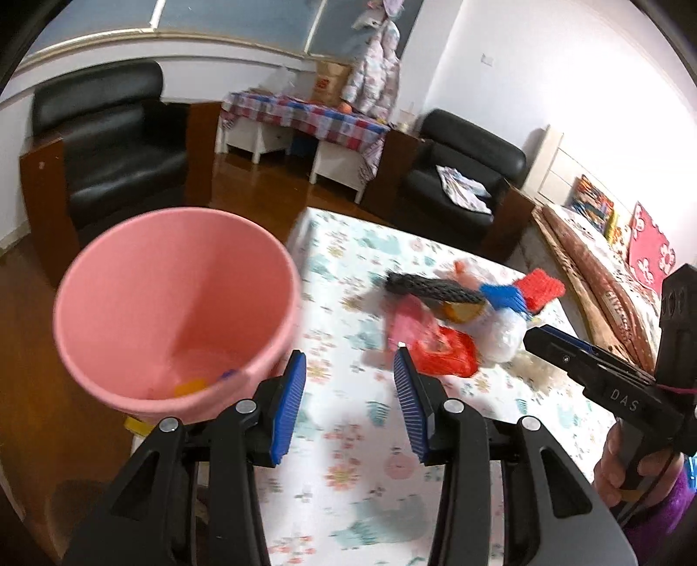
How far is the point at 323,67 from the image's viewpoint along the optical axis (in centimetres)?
143.8

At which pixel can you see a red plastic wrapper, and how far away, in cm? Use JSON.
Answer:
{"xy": [444, 353], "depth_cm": 23.6}

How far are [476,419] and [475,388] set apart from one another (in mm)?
203

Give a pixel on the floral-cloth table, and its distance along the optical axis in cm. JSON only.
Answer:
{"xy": [348, 456], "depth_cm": 15.9}

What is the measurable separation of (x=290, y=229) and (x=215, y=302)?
979 millimetres

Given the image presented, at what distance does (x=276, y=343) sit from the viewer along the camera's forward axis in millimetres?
168

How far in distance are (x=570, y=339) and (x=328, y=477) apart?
193 millimetres

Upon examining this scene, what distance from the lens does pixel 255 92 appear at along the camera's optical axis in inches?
63.42

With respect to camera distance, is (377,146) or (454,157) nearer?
(377,146)

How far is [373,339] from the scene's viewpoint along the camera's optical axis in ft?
0.815

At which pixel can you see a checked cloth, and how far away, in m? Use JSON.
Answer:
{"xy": [304, 117], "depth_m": 1.436}

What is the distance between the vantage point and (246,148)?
175.5 centimetres

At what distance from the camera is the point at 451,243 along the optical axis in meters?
1.439

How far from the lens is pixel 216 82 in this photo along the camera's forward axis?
1324 mm

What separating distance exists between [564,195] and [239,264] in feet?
7.106

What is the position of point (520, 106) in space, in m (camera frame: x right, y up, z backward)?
(1.282, 1.356, -1.368)

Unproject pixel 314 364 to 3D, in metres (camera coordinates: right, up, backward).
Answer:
(-0.028, -0.060, -0.202)

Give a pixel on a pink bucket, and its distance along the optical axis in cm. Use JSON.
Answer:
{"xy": [174, 304], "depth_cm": 29.9}

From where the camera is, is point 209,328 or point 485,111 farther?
point 485,111

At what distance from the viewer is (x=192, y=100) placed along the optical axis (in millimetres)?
797

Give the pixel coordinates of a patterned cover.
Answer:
(610,278)

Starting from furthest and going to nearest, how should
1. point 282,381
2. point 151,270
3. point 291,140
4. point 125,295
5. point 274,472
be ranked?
point 291,140 > point 151,270 > point 125,295 > point 274,472 > point 282,381
